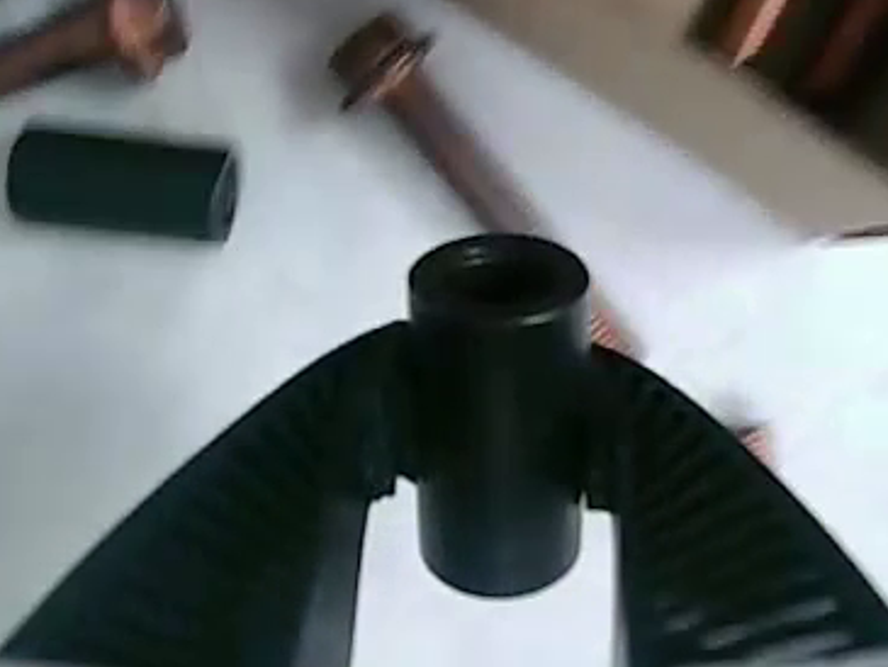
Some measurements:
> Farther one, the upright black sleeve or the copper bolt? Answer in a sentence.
Given the upright black sleeve and the copper bolt, the farther one from the lens is the copper bolt.
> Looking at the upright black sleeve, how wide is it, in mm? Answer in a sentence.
A grasp on the upright black sleeve requires a jaw opening of about 21 mm.
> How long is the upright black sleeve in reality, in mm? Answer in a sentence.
Physically, the upright black sleeve is about 44 mm in length.
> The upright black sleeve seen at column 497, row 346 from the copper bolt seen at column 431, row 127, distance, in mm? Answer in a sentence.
The Euclidean distance from the upright black sleeve to the copper bolt measures 73 mm.
